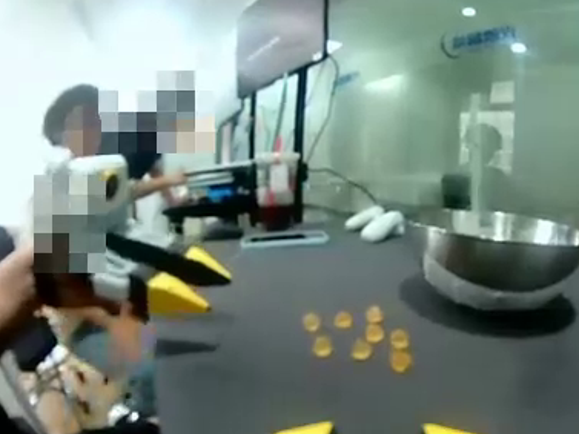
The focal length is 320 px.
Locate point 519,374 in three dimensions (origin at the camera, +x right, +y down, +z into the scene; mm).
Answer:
(161, 111, 166)

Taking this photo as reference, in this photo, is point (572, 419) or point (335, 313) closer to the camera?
point (572, 419)

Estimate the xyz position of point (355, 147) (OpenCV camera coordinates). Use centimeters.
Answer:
(24.9, -27.8, 124.3)

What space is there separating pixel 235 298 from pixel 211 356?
125 millimetres

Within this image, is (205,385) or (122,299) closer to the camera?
(205,385)

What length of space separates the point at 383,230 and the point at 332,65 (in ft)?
3.338

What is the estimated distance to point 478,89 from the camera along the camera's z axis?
2.277 ft

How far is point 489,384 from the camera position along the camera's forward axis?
0.539 feet

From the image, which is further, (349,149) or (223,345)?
(349,149)

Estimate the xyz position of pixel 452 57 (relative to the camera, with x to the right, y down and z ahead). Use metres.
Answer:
(0.416, -0.481, 0.758)

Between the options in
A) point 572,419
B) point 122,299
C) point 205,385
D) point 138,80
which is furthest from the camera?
point 138,80

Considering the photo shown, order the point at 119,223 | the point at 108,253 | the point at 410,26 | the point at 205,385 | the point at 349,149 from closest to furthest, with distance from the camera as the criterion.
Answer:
1. the point at 205,385
2. the point at 108,253
3. the point at 119,223
4. the point at 410,26
5. the point at 349,149

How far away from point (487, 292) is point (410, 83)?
88.3cm

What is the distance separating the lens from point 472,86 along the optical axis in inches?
27.94

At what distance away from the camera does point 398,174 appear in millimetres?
1020

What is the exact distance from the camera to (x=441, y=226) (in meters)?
0.358

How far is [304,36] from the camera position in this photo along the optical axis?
0.775 meters

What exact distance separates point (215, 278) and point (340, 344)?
128mm

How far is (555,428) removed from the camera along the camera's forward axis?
10.6cm

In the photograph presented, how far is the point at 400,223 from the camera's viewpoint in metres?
0.660

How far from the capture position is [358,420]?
0.508ft

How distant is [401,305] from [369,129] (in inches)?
37.32

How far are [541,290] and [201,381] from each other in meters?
0.284
